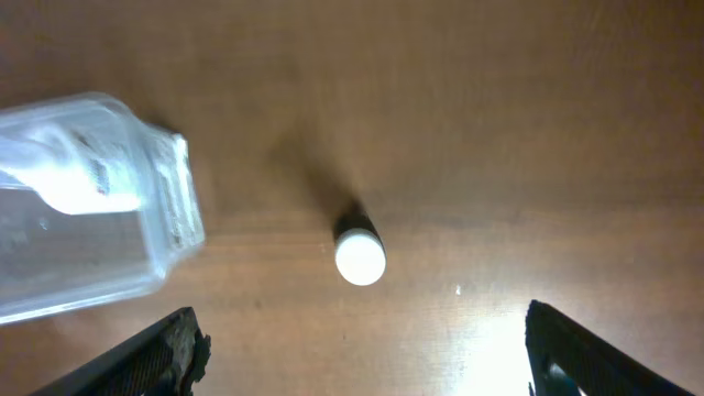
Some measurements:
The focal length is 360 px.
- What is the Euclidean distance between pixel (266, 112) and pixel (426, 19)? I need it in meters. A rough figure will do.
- 0.17 meters
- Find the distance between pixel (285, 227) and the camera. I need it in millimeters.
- 331 millimeters
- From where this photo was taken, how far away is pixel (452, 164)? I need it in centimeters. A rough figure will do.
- 32 centimeters
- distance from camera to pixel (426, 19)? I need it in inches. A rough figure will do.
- 13 inches
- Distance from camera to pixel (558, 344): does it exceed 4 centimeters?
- yes
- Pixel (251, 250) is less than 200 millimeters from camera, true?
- no
